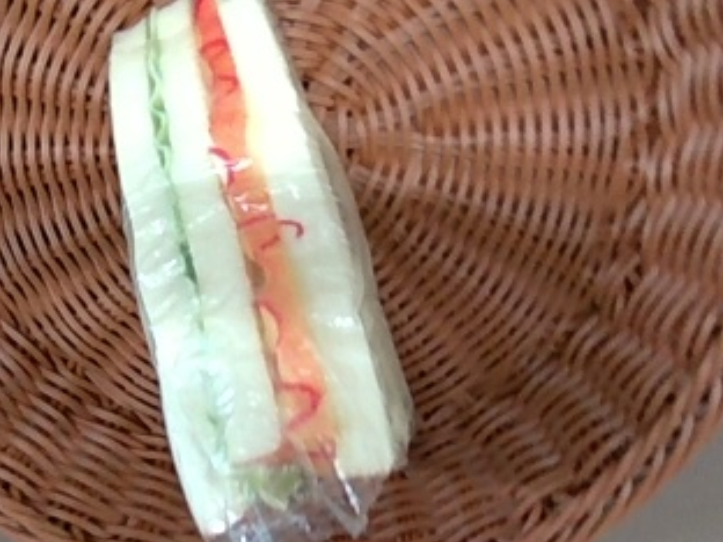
**Compute the depth of the sandwich at 251,274 in camera coordinates.**
The camera is 0.209m from the sandwich at 251,274.

**I'd like the distance from the camera to the reddish-brown wicker basket at 612,160.**
The reddish-brown wicker basket at 612,160 sits about 0.281m away.

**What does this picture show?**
A sandwich in clear plastic wrap lies in a brown woven wicker basket.

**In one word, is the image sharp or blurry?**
Blurry

**Tell me how far into the scene pixel 103,522 sits, measured from the camera.**
Its depth is about 0.280m.

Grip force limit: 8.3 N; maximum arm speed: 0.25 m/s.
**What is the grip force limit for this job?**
The grip force limit is 8.3 N.

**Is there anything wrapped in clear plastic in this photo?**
Yes, the sandwich is wrapped in clear plastic.

**Is pixel 110,381 more distant from the camera than 0.4m? Yes or no?**
no

